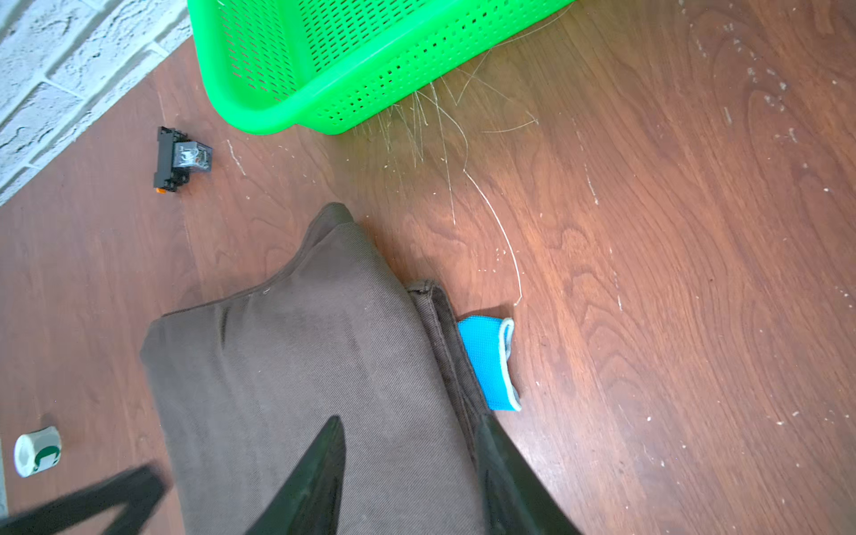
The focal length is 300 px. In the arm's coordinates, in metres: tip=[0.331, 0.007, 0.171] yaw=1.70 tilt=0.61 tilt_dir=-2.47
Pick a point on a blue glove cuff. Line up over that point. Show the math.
Blue glove cuff: pixel (491, 361)
Spot straight below the gripper: (475, 338)
Gap right in the image ≈ 0.012 m
Gap up in the image ≈ -0.016 m
Image right, in the arm's axes = (cos(yaw), sin(yaw)) = (cos(1.70), sin(1.70)) = (-0.129, 0.992)
Image up, in the arm's axes = (-sin(yaw), cos(yaw)) = (-0.992, -0.129)
Move = gap right × image right + gap up × image up = 0.012 × (-0.129, 0.992) + (-0.016) × (-0.992, -0.129) = (0.014, 0.014) m
Target = tip + move = (0.331, 0.007) + (0.014, 0.014) = (0.345, 0.021) m
Distance to move = √(0.014² + 0.014²) = 0.01980 m
Lined up before moving (within 0.02 m)? 0.01980 < 0.02, so yes
